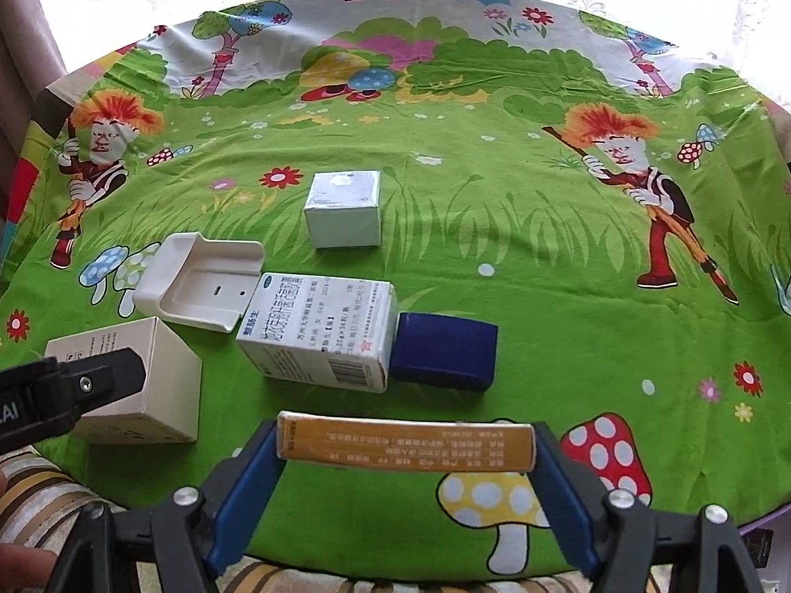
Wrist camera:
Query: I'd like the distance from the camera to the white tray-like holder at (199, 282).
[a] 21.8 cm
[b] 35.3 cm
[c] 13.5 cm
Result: [a] 21.8 cm
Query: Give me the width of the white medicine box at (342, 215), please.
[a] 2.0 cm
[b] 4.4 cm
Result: [b] 4.4 cm
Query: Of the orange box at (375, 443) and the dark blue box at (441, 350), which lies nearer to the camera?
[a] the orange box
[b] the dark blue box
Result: [a] the orange box
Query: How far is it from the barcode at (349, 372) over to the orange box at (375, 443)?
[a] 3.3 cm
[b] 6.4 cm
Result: [b] 6.4 cm
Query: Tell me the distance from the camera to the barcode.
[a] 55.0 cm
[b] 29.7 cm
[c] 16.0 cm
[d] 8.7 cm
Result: [c] 16.0 cm
